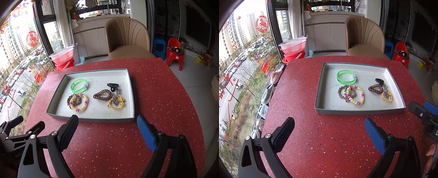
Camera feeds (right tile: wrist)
depth from camera for the spot at pixel column 350, row 80
A rough figure will do. Use a full sentence. The spot at pixel column 350, row 80 sits 31 cm from the camera.
Which of the red speckled table at column 328, row 143 and the small metal clip at column 346, row 95 is at the greater distance from the camera? Use a full sentence. Given the red speckled table at column 328, row 143 and the small metal clip at column 346, row 95, the farther one from the lens is the small metal clip.
How far from the red speckled table at column 328, row 143 is the small metal clip at column 346, row 95? A rough figure will do. Use a full sentence. The estimated distance from the red speckled table at column 328, row 143 to the small metal clip at column 346, row 95 is 15 cm.
Give the depth of the spot at pixel column 293, row 125 relative to the camera. A rough figure will do. Use a full sentence. Along the camera's viewing axis, the spot at pixel column 293, row 125 is 10 cm out.
what depth is the spot at pixel column 314, row 119 at
A rough figure will do. Use a full sentence. The distance from the camera to the spot at pixel column 314, row 119 comes out to 23 cm.
